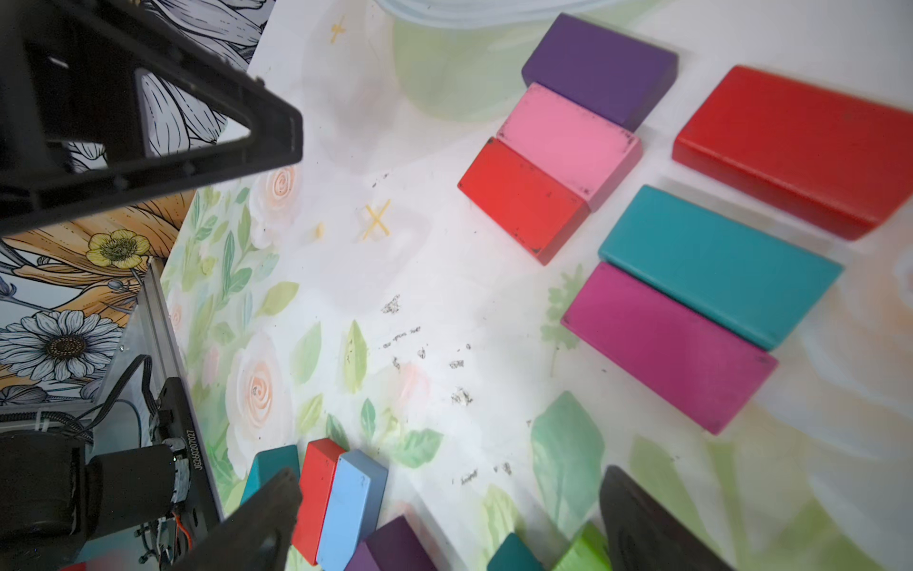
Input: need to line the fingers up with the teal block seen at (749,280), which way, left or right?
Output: right
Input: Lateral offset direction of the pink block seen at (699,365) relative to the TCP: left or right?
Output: right
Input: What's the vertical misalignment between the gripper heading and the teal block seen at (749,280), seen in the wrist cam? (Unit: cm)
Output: up 5
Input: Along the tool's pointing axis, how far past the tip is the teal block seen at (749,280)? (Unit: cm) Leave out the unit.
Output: 3
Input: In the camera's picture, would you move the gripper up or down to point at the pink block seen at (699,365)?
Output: up
